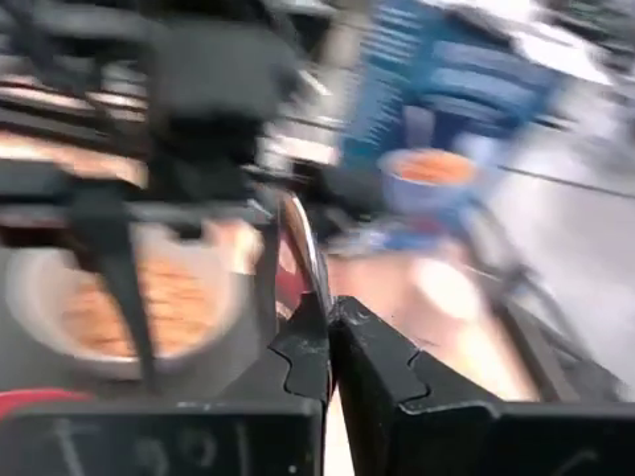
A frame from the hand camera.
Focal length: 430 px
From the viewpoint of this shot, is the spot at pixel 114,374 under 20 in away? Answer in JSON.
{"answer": true}
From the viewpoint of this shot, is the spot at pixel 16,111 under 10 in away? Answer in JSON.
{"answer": false}
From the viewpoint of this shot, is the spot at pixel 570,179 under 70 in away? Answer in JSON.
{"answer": false}
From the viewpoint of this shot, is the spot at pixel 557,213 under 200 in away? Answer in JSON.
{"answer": true}
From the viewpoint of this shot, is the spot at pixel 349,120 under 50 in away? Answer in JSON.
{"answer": true}
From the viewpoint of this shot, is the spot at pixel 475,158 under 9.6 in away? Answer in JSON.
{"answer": false}
